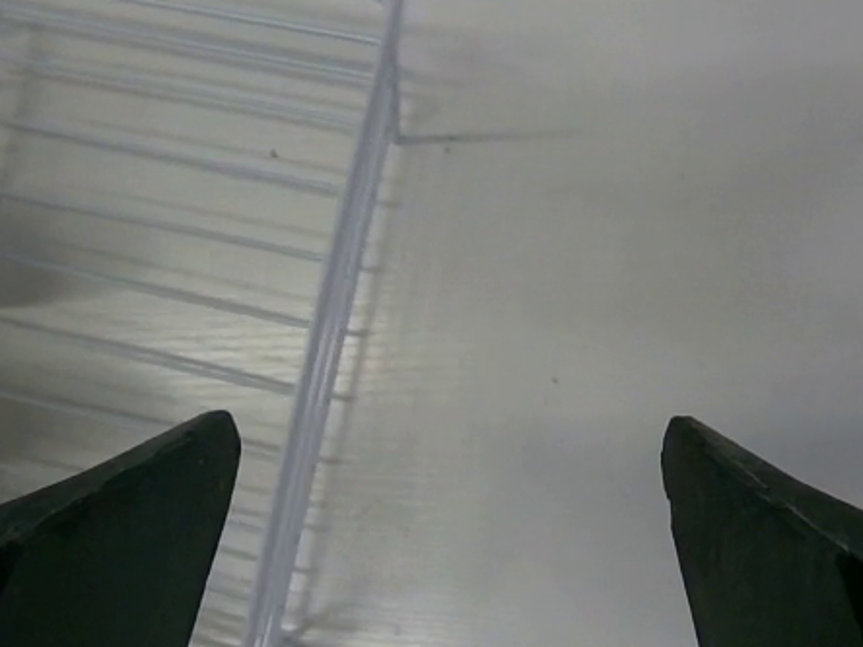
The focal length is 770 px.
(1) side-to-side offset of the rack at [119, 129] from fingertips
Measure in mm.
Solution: 164 mm left.
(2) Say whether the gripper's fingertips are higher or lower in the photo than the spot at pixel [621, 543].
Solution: Higher.
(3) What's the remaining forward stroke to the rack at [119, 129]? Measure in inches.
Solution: Approx. 8.8 in.
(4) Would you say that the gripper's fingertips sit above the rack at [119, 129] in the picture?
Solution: No.
